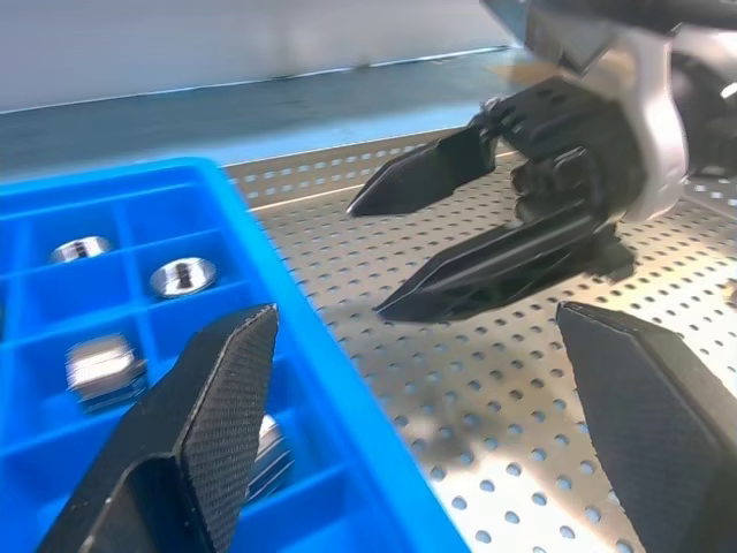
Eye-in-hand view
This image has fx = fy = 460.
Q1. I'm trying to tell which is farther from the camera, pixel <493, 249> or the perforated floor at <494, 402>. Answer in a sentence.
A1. The perforated floor at <494, 402> is further away.

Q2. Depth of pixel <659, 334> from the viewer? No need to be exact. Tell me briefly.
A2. Close to 0.08 m.

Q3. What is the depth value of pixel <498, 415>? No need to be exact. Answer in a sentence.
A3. Its depth is about 0.23 m.

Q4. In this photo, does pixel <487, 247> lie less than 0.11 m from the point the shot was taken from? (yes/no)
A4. No

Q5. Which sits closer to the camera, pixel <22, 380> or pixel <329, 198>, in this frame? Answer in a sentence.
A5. That would be pixel <22, 380>.

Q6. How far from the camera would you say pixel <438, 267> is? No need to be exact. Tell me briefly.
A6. 0.17 m or so.

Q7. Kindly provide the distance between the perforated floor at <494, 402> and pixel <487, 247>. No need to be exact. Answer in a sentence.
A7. That's roughly 0.11 m.

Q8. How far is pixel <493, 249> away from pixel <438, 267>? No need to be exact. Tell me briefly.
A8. 0.02 m or so.

